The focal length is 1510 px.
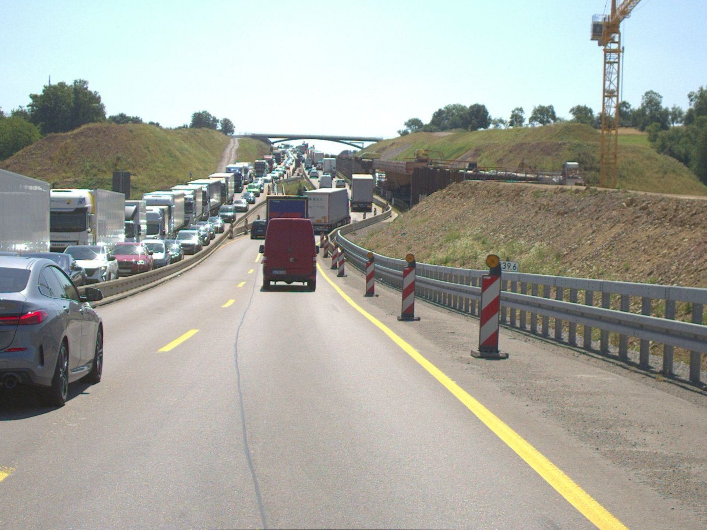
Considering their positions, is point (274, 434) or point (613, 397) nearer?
point (274, 434)

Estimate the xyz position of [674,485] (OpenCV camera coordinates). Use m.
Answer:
(2.16, 1.48, 10.24)

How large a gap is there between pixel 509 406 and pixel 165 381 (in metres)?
4.44

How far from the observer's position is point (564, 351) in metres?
25.1

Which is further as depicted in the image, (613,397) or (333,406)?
(613,397)

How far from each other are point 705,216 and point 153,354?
33.4 metres

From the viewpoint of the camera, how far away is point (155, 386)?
1700 centimetres

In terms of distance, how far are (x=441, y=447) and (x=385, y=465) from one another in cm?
124

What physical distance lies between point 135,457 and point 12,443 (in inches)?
52.6

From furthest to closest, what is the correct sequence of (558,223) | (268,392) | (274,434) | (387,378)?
(558,223) > (387,378) > (268,392) > (274,434)

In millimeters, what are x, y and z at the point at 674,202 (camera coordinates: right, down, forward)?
(12697, -2460, 60191)

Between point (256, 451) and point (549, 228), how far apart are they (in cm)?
6644

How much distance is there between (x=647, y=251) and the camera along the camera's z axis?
5326cm

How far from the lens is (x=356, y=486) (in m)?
9.86

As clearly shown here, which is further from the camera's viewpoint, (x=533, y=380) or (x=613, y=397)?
(x=533, y=380)

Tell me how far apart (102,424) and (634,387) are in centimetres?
738

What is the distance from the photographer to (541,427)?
13381mm

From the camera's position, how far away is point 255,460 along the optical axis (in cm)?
1100

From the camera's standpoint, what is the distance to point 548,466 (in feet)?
36.1

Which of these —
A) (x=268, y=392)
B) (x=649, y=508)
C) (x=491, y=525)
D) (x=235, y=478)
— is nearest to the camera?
(x=491, y=525)

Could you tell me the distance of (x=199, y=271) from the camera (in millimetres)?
76495

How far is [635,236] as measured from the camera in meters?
58.0

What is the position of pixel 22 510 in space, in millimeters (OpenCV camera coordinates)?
(-1934, 1425, 8810)
